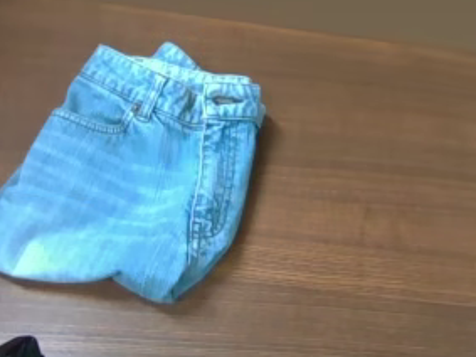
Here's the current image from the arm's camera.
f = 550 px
For a 0.3 m opening, is the denim near [116, 206] narrow enough? Write 1 for yes and 0 for no.
Answer:
1
